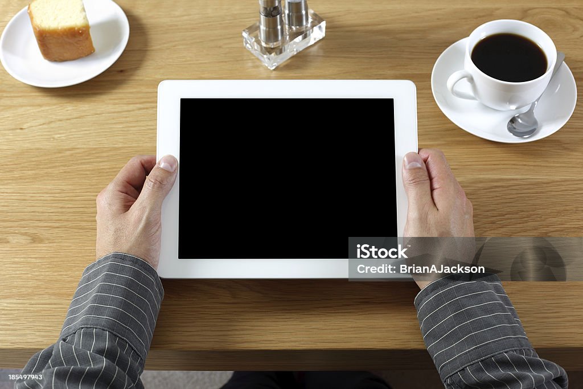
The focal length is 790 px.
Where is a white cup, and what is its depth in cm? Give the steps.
Pixel: (497, 87)
Opposite edges: (460, 97), (549, 37)
Size in pixels = √((549 − 460)² + (97 − 37)²) = 107 px
Actual size ≈ 10.3 cm
Depth = focal length × actual size ÷ size in pixels = 790 × 10.3 ÷ 107 = 76.0 cm
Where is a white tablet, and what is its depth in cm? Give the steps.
Pixel: (282, 174)
Opposite edges: (163, 208), (416, 138)
Size in pixels = √((416 − 163)² + (208 − 138)²) = 263 px
Actual size ≈ 24.4 cm
Depth = focal length × actual size ÷ size in pixels = 790 × 24.4 ÷ 263 = 73.3 cm
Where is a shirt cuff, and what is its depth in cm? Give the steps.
Pixel: (467, 321)
Opposite edges: (418, 316), (521, 327)
Size in pixels = √((521 − 418)² + (327 − 316)²) = 104 px
Actual size ≈ 9.2 cm
Depth = focal length × actual size ÷ size in pixels = 790 × 9.2 ÷ 104 = 69.9 cm
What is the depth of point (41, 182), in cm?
77.7
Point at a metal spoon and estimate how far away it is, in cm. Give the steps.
Pixel: (528, 117)
Opposite edges: (516, 136), (563, 53)
Size in pixels = √((563 − 516)² + (136 − 53)²) = 95 px
Actual size ≈ 9.4 cm
Depth = focal length × actual size ÷ size in pixels = 790 × 9.4 ÷ 95 = 78.2 cm
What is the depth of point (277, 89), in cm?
75.2
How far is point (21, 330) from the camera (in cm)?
72.4
